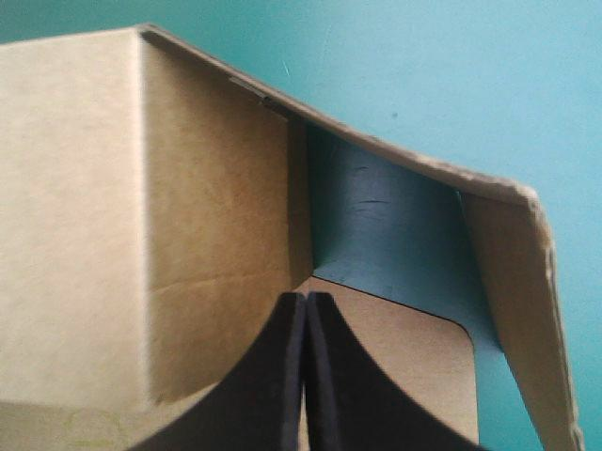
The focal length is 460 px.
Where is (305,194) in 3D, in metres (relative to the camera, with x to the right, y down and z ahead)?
(0.003, -0.006, 0.288)

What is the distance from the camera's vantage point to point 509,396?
0.273m

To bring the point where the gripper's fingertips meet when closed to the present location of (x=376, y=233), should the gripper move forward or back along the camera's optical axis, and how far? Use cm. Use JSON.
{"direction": "forward", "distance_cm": 16.7}

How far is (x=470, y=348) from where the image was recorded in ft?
0.908

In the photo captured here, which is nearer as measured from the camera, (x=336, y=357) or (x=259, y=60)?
(x=336, y=357)

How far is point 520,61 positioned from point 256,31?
0.162m

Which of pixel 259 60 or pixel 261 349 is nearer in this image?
pixel 261 349

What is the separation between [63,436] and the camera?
1.122 ft

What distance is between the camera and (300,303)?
4.30 inches

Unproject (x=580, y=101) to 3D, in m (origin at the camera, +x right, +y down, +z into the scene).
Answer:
(0.156, -0.057, 0.261)

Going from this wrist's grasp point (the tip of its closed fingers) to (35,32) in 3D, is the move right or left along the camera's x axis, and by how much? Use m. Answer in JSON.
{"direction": "left", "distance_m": 0.197}

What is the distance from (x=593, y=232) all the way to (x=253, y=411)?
25.7 centimetres

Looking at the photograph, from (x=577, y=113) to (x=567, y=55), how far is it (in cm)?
3.2

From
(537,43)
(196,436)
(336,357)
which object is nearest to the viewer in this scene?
(196,436)

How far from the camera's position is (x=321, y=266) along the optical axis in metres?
0.298

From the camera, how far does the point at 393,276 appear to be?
0.287 m

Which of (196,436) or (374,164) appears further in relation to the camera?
(374,164)

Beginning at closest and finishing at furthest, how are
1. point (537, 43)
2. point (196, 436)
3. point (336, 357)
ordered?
point (196, 436), point (336, 357), point (537, 43)

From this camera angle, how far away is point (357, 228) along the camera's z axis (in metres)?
0.292

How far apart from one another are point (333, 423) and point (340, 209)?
0.231 m

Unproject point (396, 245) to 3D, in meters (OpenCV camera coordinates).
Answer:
(0.059, 0.026, 0.286)

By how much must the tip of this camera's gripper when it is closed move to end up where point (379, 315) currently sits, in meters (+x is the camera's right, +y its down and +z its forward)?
(0.048, 0.037, 0.167)

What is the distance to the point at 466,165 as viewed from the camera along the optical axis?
0.903 ft

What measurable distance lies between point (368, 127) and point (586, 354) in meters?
0.180

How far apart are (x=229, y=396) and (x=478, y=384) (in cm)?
24.6

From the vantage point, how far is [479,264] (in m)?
0.271

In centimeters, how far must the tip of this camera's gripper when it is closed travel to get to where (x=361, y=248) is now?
17.4
